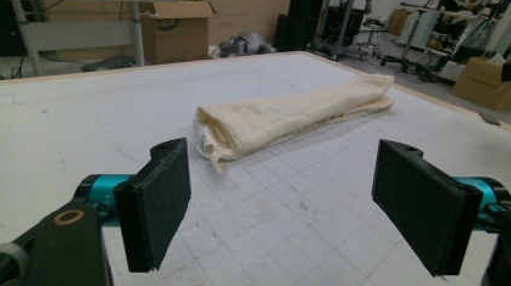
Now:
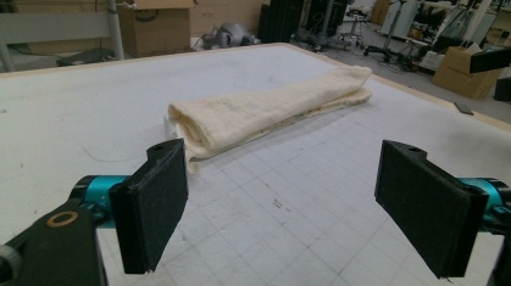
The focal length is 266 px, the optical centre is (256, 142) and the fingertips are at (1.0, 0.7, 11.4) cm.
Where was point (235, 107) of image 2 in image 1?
[261, 112]
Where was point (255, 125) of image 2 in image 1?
[280, 129]
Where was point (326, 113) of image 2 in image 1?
[348, 120]
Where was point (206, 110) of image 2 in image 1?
[232, 113]
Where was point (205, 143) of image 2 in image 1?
[232, 145]
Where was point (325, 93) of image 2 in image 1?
[347, 99]
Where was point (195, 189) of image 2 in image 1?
[224, 189]
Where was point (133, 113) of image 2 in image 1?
[162, 116]
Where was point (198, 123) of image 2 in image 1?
[225, 126]
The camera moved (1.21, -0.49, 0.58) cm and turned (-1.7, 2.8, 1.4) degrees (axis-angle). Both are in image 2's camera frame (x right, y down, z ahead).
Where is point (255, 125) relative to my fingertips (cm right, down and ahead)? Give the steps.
Match in image 1: (280, 129)
Lens distortion: small
Without the rotation = (280, 129) rotated by (1.7, -2.8, -1.4) degrees = (267, 121)
Parallax in x = 267 - 255 = 12 px
Pixels from centre = 267 - 256 = 11 px
Depth = (focal length * move right - pixels from centre * move ahead) / parallax = (266 * 1.21 - 11 * 0.58) / 12 = (321.86 - 6.38) / 12 = 315.48 / 12 = 26.3 cm
Right of the camera = (x - centre x) * depth / focal length = (255 - 256) * 26.3 / 266 = -0.1 cm
Down from the camera = (y - centre y) * depth / focal length = (125 - 142) * 26.3 / 266 = -1.7 cm
Offset = (right, down, depth) - fingertips = (-0.1, -1.7, 26.3) - (1.0, 0.7, 11.4) = (-1.1, -2.4, 14.9) cm
Between the fingers? no
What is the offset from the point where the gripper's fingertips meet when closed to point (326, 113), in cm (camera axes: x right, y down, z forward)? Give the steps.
Match in image 1: (348, 120)
Lens distortion: small
Without the rotation = (348, 120) rotated by (1.7, -2.8, -1.4) degrees = (333, 110)
Parallax in x = 333 - 326 = 7 px, too small to triangulate
Depth: about 35.3 cm
Right of the camera = (x - centre x) * depth / focal length = (326 - 256) * 35.3 / 266 = 9.3 cm
Down from the camera = (y - centre y) * depth / focal length = (113 - 142) * 35.3 / 266 = -3.8 cm
Offset = (right, down, depth) - fingertips = (9.3, -3.8, 35.3) - (1.0, 0.7, 11.4) = (8.3, -4.5, 23.9) cm
Between the fingers? no
